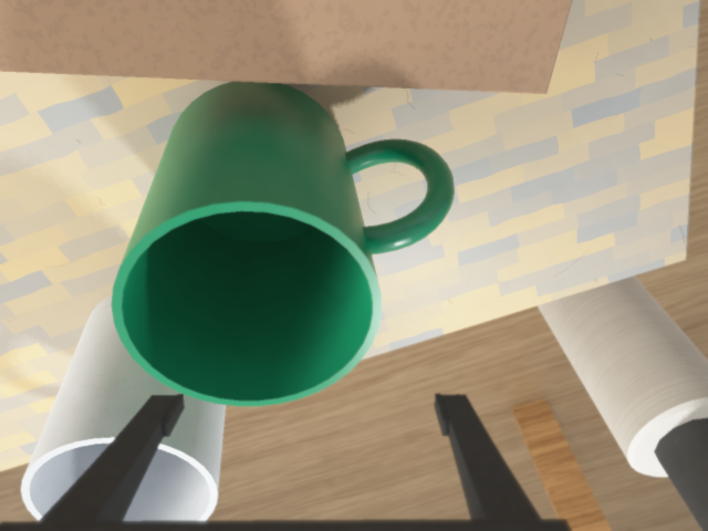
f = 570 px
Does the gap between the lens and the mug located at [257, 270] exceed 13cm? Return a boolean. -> true
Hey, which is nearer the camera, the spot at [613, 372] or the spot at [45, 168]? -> spot at [45, 168]
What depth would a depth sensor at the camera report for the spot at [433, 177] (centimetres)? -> 20.5
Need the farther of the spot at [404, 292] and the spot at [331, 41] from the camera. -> spot at [404, 292]
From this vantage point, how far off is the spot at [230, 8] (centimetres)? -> 18.1
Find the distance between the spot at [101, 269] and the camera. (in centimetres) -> 29.2
